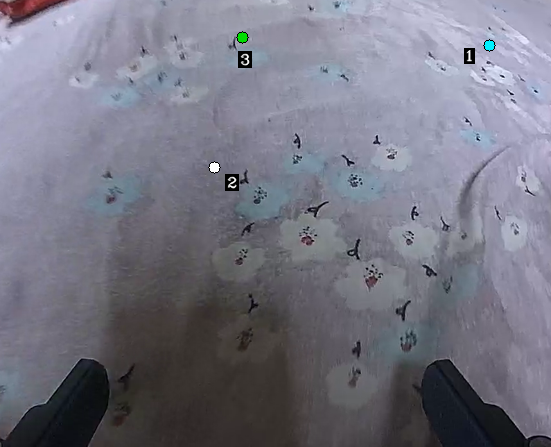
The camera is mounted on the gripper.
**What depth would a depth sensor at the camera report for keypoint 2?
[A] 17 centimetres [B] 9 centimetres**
[A]

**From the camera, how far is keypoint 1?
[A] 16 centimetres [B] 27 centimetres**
[B]

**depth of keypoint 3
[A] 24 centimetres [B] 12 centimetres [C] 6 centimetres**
[A]

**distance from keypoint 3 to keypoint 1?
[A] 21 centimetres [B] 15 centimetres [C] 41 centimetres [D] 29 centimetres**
[A]

